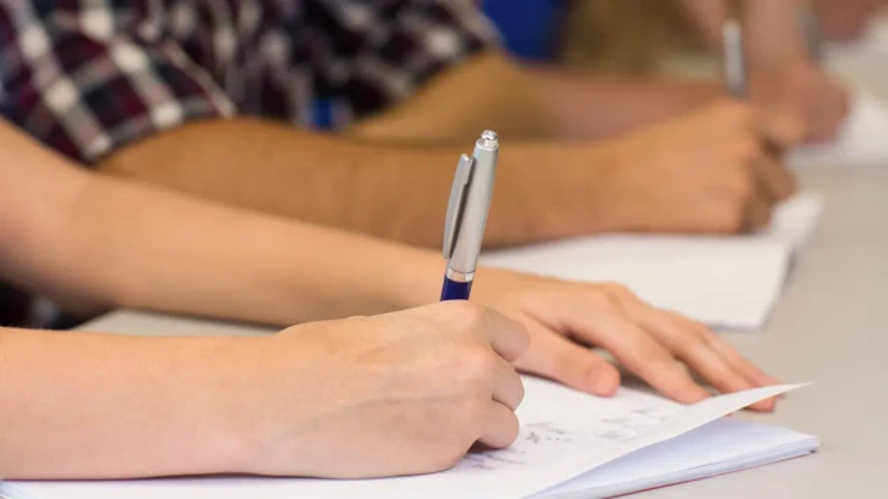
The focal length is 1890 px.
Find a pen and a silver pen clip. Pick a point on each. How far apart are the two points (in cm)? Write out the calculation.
Pen: pixel (468, 216), depth ≈ 77.4 cm
Silver pen clip: pixel (457, 203), depth ≈ 77.3 cm
Offset across the image ≈ 0.7 cm
Depth offset = 77.4 − 77.3 = 0.1 cm
Straight-line distance = √(offset across the image² + depth offset²) = √(0.7² + 0.1²) = 0.7 cm
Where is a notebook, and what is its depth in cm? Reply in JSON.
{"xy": [684, 265], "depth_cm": 105.5}
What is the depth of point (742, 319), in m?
0.976
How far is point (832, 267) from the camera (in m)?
1.099
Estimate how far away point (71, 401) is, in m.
0.763
